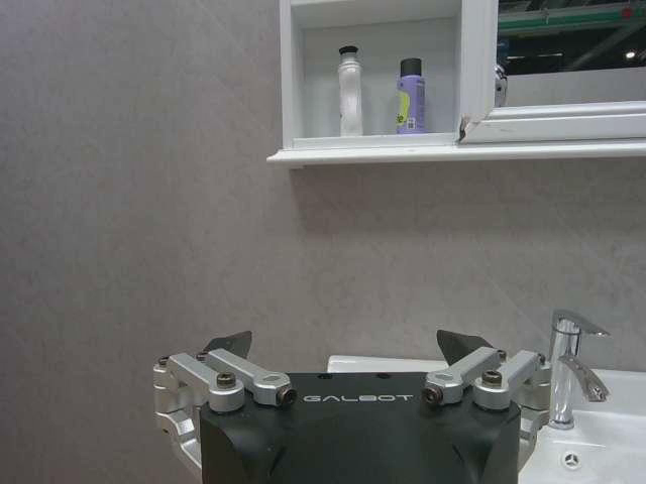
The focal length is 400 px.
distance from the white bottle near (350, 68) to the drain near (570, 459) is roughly 0.690 metres
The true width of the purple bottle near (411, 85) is 0.039 metres.
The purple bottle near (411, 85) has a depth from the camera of 0.604 metres.
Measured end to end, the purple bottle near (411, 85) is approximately 0.114 metres.
